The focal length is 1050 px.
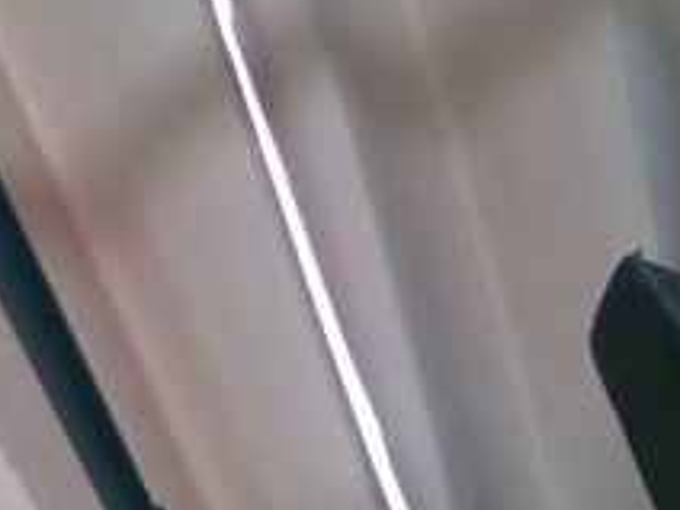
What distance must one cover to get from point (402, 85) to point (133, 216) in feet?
0.540

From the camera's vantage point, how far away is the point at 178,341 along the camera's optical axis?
0.628 meters

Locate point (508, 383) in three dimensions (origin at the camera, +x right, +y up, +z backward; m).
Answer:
(0.108, -0.086, -0.724)

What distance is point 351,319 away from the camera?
2.164ft

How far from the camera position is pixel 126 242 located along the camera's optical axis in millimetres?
585

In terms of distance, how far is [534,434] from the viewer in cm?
75.1

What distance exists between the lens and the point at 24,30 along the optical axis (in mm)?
514

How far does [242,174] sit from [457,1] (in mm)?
145

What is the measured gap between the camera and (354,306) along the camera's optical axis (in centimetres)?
65.5

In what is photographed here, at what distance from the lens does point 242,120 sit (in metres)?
0.575

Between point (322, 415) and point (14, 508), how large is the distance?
8.23 inches

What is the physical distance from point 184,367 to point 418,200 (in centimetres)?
17.2

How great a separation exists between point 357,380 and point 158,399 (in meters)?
0.130

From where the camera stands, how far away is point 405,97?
60.4 cm

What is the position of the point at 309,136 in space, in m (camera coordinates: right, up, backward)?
(-0.020, 0.065, -0.592)

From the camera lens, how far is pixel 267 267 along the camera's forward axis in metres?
0.624

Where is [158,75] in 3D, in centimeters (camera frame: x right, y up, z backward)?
(-9.7, 9.4, -54.8)

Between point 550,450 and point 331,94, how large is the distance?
0.322 m
